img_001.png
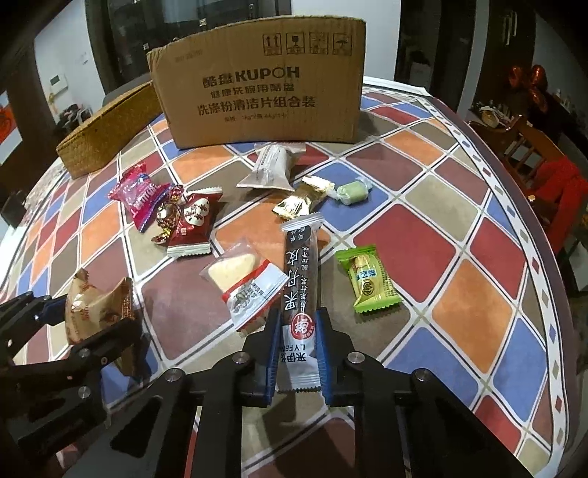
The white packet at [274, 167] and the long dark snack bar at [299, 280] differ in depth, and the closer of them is the long dark snack bar.
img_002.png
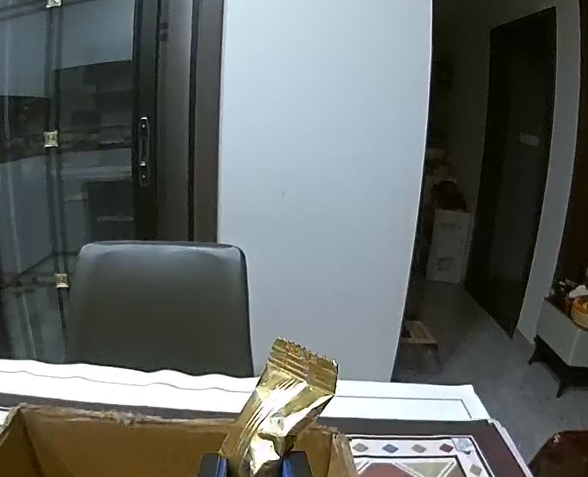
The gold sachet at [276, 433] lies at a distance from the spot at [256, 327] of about 52 in.
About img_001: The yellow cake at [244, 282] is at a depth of 5 in.
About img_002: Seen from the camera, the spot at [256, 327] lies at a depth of 55 in.
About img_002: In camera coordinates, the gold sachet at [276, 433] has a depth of 4 in.
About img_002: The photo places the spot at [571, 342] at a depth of 74 in.
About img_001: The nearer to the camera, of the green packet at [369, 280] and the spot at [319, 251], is the green packet at [369, 280].
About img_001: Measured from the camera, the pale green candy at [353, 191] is 7 in away.
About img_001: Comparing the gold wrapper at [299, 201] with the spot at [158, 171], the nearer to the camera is the gold wrapper at [299, 201].
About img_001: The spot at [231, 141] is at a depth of 10 in.
